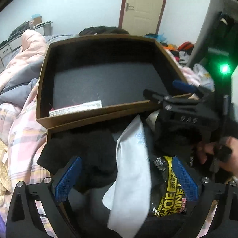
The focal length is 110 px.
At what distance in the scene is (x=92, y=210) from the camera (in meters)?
0.13

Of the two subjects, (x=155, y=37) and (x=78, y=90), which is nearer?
(x=78, y=90)

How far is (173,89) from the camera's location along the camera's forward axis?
0.27 m

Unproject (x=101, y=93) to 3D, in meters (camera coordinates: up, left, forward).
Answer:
(0.061, 0.043, 0.265)

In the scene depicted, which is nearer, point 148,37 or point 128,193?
point 128,193

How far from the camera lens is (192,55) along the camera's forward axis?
3.149 feet

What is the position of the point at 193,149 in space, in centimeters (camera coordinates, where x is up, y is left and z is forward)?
(-5.4, -13.4, 16.5)

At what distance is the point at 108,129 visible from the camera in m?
0.20

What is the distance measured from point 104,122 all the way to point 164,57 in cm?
25.4

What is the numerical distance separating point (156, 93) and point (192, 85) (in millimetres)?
114

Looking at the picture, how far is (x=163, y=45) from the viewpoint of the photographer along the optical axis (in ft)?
5.46

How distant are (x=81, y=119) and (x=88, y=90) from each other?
119 mm

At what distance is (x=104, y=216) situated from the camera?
0.12m

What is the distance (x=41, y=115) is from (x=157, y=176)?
0.21 meters

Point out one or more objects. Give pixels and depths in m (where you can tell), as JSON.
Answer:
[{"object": "yellow-and-black wipes packet", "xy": [171, 194]}, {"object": "white sock", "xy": [132, 175], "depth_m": 0.150}]

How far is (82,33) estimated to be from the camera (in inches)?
30.73

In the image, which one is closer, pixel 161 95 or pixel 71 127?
pixel 161 95

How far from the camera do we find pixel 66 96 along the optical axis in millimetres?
248
